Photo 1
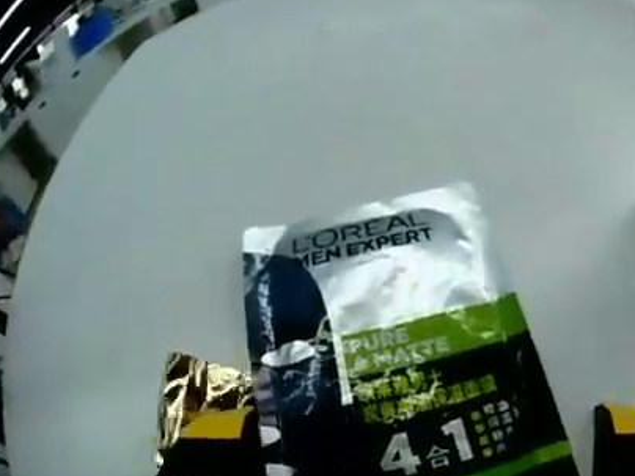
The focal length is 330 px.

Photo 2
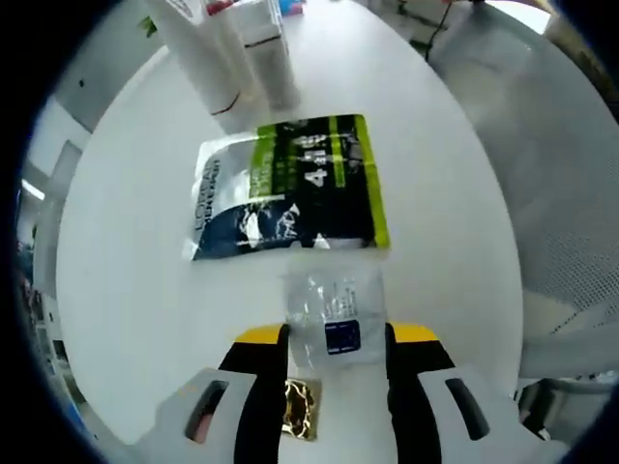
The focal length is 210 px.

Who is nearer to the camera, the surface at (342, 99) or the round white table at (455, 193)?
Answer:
the round white table at (455, 193)
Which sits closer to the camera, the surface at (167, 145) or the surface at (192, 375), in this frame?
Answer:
the surface at (192, 375)
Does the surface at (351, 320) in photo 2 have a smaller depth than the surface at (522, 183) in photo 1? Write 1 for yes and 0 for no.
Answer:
1
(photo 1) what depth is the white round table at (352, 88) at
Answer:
23.8 centimeters
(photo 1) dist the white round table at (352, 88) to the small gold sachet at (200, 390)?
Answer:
22.2 centimeters
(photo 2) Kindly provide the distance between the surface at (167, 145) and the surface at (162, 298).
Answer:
17.9 centimeters
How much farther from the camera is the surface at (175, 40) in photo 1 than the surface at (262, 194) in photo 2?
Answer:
41.3 centimeters
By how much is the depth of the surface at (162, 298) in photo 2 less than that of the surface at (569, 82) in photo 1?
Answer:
6.5 centimeters
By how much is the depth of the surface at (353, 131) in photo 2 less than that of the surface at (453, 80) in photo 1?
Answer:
6.4 centimeters
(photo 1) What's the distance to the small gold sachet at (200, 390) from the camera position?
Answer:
13.8 centimeters
